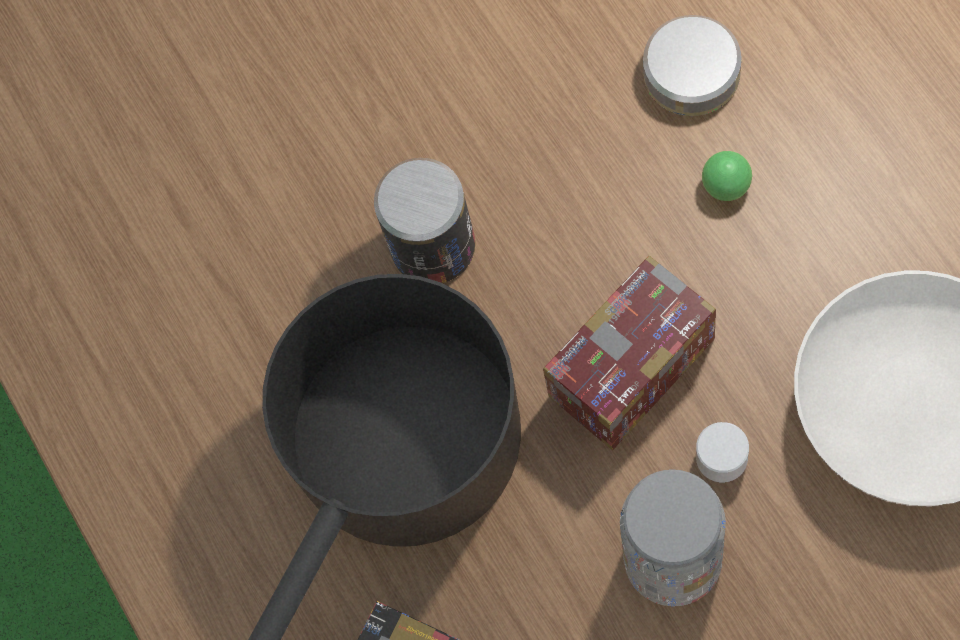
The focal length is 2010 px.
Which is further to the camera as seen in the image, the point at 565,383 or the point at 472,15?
the point at 472,15

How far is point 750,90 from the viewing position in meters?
1.77

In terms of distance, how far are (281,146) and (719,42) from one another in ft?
1.30

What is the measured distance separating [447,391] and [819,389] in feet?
1.01

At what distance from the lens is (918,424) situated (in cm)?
164.7

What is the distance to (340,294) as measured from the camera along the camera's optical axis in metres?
1.62

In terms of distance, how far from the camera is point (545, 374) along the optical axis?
162.8cm

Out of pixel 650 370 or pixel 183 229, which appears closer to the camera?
pixel 650 370

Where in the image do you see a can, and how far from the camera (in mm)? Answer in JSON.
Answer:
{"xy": [692, 65], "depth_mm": 1741}

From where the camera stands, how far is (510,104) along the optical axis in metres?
1.78

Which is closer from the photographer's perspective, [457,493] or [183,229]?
[457,493]

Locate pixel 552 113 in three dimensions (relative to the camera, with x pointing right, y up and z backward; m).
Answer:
(0.064, 0.182, -1.777)

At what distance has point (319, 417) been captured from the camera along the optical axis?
169.8 centimetres

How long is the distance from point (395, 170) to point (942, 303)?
1.521 ft

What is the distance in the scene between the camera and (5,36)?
1.85 m

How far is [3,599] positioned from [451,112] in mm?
1137

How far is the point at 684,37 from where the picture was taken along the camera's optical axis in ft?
5.74

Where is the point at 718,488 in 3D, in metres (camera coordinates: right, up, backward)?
(0.196, -0.138, -1.649)
